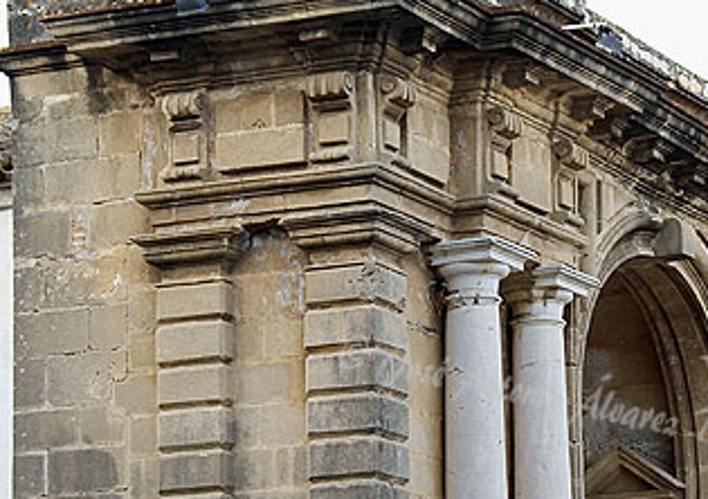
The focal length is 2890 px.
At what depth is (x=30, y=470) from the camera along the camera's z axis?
19309mm

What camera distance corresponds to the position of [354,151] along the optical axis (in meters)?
18.4

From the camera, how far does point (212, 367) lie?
18618mm

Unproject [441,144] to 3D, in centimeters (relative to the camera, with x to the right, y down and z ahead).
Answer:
(58, -69, 1921)

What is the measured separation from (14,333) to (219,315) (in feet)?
5.74

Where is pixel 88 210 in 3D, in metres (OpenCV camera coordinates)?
(-1.77, -0.26, 19.43)

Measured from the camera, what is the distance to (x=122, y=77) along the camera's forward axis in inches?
764

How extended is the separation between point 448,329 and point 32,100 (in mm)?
3299

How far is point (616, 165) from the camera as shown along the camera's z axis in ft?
69.6

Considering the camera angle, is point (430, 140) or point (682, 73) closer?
point (430, 140)

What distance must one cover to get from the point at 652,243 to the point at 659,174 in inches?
23.1

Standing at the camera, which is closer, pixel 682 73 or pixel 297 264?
pixel 297 264

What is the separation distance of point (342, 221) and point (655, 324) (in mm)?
5397

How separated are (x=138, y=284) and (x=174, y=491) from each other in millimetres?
1461

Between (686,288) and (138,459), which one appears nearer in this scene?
(138,459)

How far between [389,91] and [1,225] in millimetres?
3278

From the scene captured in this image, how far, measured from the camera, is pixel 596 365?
2369cm

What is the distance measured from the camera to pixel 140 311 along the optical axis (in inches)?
752

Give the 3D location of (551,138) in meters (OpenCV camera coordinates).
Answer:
(1.39, -0.78, 20.27)

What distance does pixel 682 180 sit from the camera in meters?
22.1

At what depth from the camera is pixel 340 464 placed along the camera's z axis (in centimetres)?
1811
